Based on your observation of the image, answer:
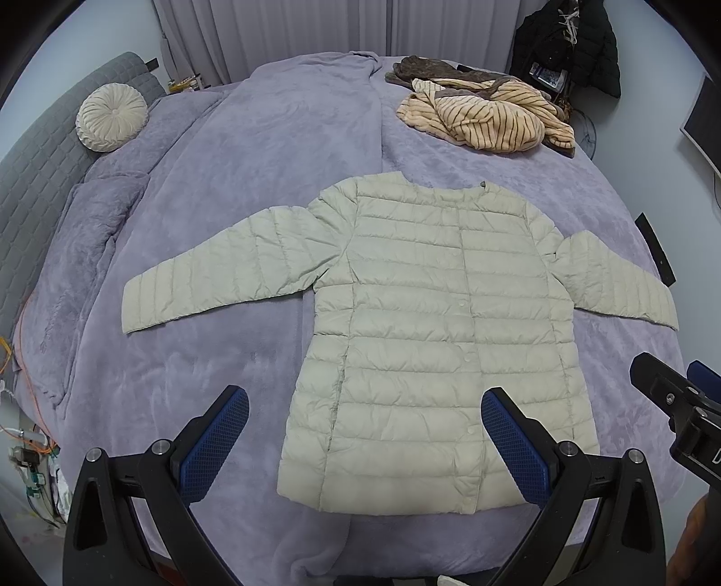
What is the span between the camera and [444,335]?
0.357 meters

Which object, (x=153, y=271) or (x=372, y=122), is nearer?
(x=153, y=271)

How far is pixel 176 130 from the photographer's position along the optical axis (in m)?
0.771

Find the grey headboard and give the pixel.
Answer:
[36, 171]

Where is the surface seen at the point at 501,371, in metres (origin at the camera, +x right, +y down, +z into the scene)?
(0.186, 0.085, 0.332)

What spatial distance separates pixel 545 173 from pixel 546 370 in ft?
1.759

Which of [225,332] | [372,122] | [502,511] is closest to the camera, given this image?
[502,511]

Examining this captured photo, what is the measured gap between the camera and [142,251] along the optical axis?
1.557 ft

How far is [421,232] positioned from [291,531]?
19.25 inches

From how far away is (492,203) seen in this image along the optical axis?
1.514ft

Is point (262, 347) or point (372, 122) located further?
point (372, 122)

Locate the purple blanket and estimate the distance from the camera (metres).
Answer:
[271, 149], 0.565 metres

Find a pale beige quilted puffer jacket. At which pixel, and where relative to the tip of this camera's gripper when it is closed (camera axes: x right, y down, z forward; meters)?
(433, 343), offset (0.091, 0.011, 0.219)

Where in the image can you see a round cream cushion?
[111, 118]

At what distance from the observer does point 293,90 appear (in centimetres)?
72.6

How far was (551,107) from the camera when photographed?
21.02 inches

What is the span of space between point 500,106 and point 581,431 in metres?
0.724

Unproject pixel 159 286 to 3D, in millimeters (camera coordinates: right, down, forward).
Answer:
(-368, -39, 405)

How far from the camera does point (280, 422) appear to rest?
0.332 m

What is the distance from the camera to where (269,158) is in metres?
0.548

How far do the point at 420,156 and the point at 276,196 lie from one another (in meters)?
0.334
